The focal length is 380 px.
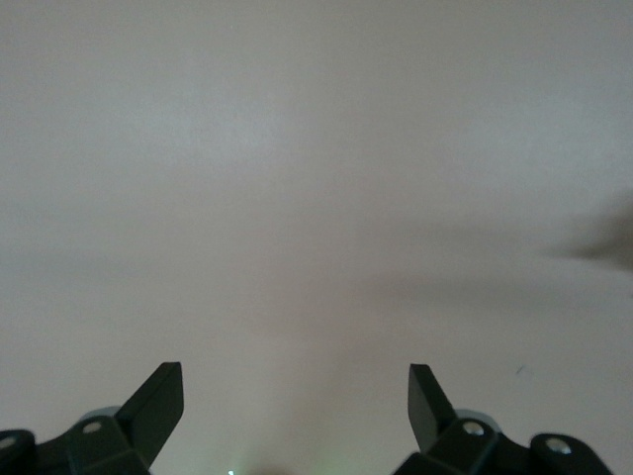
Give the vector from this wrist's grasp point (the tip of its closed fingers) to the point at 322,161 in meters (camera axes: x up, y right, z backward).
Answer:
(0.179, 0.015, -0.398)

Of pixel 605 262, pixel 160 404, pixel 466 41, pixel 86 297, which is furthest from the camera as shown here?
pixel 86 297

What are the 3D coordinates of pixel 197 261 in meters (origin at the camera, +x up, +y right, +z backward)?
(-0.031, -0.191, -0.599)

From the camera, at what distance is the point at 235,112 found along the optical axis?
1.824 ft

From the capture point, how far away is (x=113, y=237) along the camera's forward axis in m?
0.599

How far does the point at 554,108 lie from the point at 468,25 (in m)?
0.167

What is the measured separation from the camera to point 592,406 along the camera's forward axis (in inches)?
23.92

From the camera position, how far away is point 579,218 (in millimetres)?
558

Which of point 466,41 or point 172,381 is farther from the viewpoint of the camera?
point 466,41

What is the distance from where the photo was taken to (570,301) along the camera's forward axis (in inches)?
22.87

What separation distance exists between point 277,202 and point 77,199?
31.3 cm

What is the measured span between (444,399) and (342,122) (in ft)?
1.585

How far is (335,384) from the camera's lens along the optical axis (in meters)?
0.624

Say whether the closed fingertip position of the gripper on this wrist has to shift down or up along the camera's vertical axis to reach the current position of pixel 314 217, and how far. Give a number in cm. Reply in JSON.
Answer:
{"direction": "up", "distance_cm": 9.9}

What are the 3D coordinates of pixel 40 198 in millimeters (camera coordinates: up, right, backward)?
(68, -437, -593)

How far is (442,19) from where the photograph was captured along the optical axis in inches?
20.48

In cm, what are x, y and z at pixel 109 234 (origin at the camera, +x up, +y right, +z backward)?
(1.2, -33.0, -59.8)

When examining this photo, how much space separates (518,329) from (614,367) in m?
0.164

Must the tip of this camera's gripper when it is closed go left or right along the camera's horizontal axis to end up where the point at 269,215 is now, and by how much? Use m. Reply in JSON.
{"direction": "left", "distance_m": 0.065}

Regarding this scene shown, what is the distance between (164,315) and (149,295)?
4.0 centimetres

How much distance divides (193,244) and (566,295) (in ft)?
1.894

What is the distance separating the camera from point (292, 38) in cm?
53.4

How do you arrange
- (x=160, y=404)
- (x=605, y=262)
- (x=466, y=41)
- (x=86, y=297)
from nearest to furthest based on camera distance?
1. (x=160, y=404)
2. (x=466, y=41)
3. (x=605, y=262)
4. (x=86, y=297)

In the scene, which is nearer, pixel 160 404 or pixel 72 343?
pixel 160 404

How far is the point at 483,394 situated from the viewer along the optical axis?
2.014 feet

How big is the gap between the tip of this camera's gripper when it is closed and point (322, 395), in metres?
0.502

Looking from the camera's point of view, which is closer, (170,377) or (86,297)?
(170,377)
